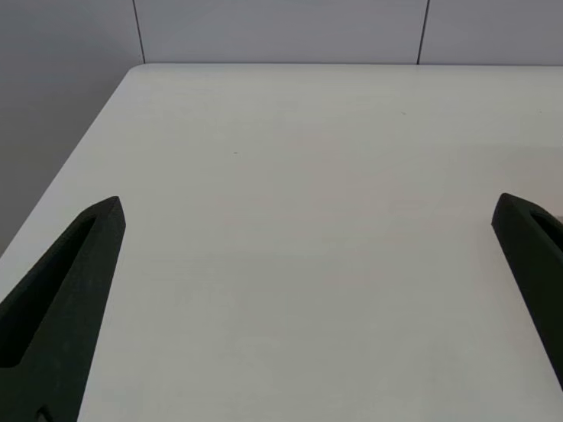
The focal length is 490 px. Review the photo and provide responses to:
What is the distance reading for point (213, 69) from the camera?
2.319 feet

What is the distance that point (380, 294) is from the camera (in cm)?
37.2

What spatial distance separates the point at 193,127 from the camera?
0.58 m

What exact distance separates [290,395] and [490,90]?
1.718 feet

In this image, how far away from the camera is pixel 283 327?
0.35m

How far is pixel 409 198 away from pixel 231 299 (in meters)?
0.20

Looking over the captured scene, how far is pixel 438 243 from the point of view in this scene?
1.378ft

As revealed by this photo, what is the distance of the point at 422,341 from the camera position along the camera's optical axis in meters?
0.34

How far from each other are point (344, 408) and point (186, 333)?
120 millimetres

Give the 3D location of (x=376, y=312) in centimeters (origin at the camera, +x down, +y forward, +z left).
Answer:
(7.5, 35.8, -7.0)

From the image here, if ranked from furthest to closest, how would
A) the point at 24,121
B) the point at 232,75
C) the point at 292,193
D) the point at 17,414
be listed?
1. the point at 24,121
2. the point at 232,75
3. the point at 292,193
4. the point at 17,414

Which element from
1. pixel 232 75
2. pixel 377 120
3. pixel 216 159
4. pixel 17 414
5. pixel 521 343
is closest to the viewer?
pixel 17 414

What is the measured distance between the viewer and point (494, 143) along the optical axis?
1.811ft

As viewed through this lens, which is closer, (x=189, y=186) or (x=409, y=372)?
(x=409, y=372)

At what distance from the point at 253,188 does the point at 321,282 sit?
0.14 metres

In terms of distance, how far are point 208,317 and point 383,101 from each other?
1.301 feet

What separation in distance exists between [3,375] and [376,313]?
0.31 m

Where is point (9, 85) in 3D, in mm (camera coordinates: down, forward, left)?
(-188, 744, 409)

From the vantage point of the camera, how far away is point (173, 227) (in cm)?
43.5

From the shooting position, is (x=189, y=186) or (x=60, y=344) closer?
(x=60, y=344)

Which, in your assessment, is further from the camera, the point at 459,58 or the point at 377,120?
the point at 459,58

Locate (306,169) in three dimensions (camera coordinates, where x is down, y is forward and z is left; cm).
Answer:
(-4.3, 51.0, -2.6)

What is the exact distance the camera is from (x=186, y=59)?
721mm
